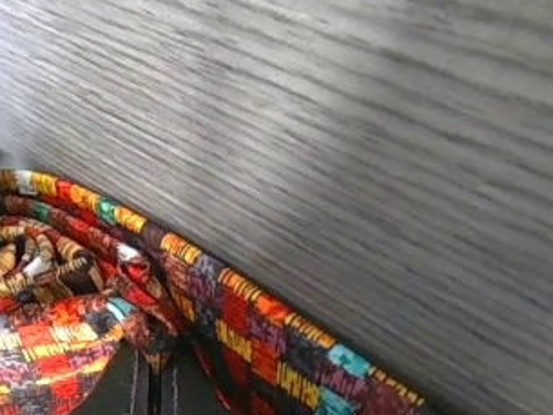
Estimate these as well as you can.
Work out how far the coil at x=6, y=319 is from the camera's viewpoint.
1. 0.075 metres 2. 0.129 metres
2

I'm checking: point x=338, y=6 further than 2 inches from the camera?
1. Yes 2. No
1

